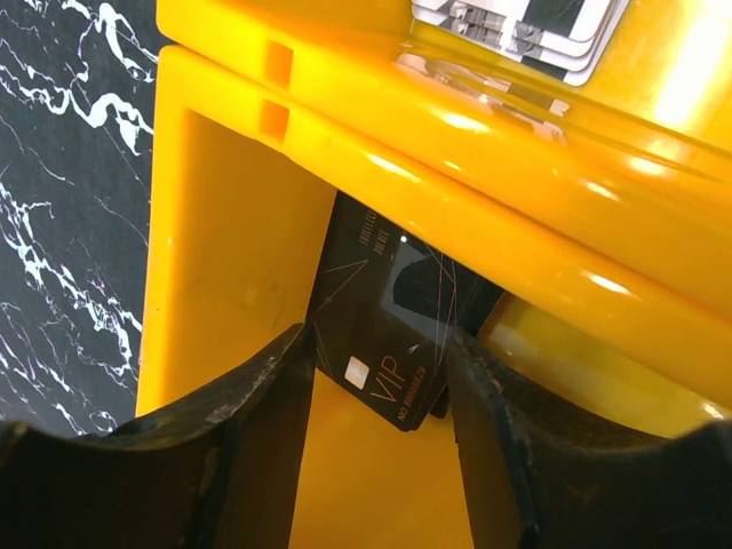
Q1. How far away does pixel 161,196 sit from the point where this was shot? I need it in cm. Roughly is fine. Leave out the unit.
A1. 11

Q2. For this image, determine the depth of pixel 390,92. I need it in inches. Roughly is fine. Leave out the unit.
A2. 3

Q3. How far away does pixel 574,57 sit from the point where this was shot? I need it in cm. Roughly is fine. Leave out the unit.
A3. 12

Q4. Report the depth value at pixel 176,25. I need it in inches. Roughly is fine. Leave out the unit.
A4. 4

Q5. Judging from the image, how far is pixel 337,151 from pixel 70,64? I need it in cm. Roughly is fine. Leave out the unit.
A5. 26

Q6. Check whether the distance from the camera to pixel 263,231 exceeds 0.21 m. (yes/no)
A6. No.

